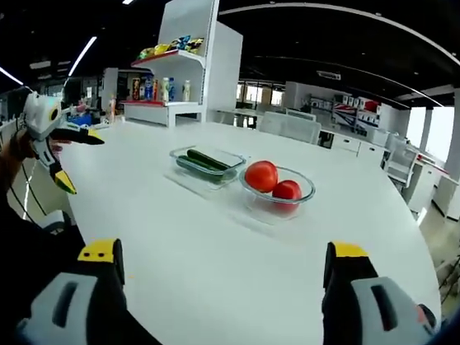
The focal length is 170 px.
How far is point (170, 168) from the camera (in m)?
0.52
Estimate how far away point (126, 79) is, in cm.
605.3
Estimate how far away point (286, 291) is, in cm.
17.7
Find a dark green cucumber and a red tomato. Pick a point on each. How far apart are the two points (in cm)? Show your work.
Dark green cucumber: at (194, 155), depth ≈ 51.9 cm
Red tomato: at (261, 174), depth ≈ 34.9 cm
Gap across the image ≈ 17.2 cm
Depth gap = 51.9 - 34.9 = 17.0 cm
Distance = sqrt(gap across the image^2 + depth gap^2) = sqrt(17.2^2 + 17.0^2) = 24.2 cm
